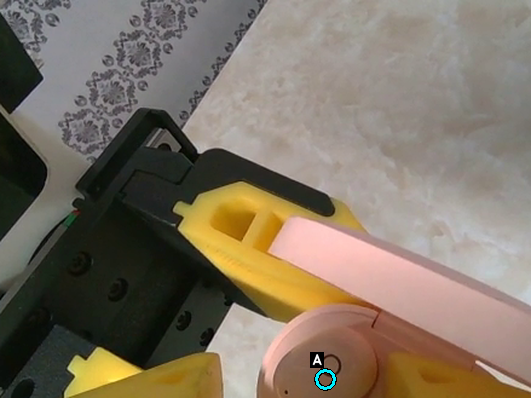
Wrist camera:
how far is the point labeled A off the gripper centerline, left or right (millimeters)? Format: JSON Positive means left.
{"left_mm": -4}
